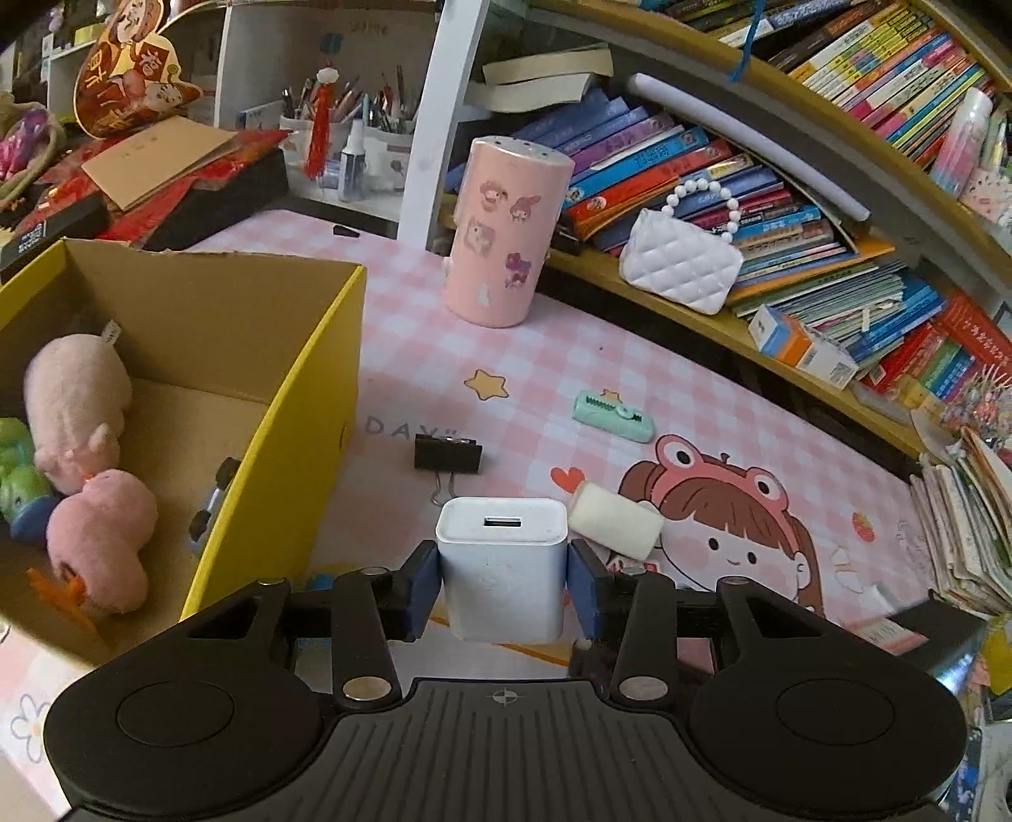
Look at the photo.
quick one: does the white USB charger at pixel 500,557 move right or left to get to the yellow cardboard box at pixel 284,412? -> left
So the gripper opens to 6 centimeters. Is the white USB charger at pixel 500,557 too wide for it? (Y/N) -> N.
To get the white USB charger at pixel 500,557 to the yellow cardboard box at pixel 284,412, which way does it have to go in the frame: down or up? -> up
